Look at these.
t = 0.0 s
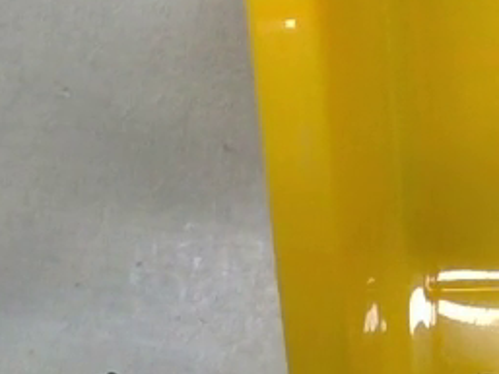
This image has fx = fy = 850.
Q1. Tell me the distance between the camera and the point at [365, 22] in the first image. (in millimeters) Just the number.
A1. 190

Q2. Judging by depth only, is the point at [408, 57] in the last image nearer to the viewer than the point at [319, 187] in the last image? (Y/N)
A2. N

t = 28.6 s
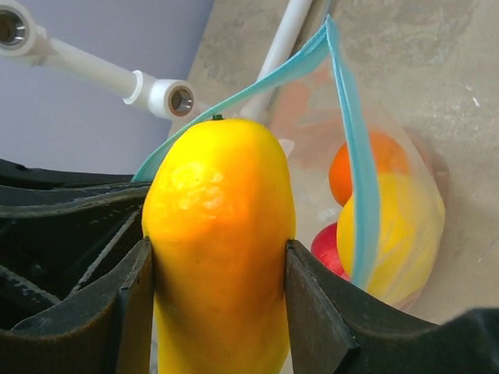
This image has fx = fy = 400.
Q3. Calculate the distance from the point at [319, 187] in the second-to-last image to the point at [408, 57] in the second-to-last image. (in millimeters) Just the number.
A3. 63

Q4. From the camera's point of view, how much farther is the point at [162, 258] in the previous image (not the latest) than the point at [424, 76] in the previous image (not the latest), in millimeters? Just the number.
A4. 32

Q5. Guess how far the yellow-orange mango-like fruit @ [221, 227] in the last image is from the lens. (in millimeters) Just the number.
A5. 127

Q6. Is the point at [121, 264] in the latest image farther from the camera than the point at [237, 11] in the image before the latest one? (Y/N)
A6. N

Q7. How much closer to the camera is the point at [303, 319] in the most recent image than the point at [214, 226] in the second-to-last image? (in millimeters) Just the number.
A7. 111

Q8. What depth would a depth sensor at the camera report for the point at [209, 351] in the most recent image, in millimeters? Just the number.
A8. 137

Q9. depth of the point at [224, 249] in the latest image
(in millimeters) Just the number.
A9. 128

